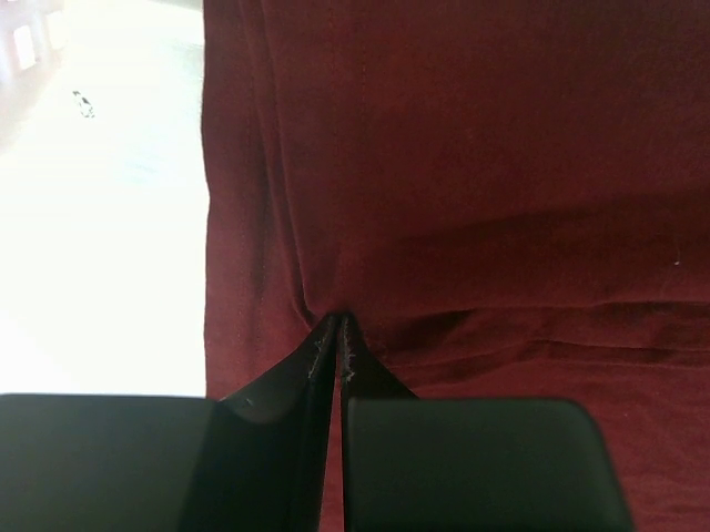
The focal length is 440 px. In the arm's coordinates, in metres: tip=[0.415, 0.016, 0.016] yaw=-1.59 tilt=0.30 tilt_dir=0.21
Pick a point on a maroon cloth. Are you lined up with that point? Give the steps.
Maroon cloth: pixel (477, 176)
Where the gripper would land: (337, 316)
Error right in the picture ≈ 0.038 m
Error up in the picture ≈ 0.055 m
Picture right, in the arm's axes = (cos(yaw), sin(yaw)) = (cos(-1.59), sin(-1.59)) = (-0.019, -1.000)
Picture up, in the arm's axes = (-sin(yaw), cos(yaw)) = (1.000, -0.019)
Move = error right * picture right + error up * picture up = 0.038 * (-0.019, -1.000) + 0.055 * (1.000, -0.019) = (0.054, -0.039) m
Goal = tip + move = (0.415, 0.016) + (0.054, -0.039) = (0.469, -0.023) m
Length of the move = sqrt(0.054^2 + (-0.039)^2) = 0.067 m
Lined up (within 0.02 m)? 0.067 >= 0.02, so no
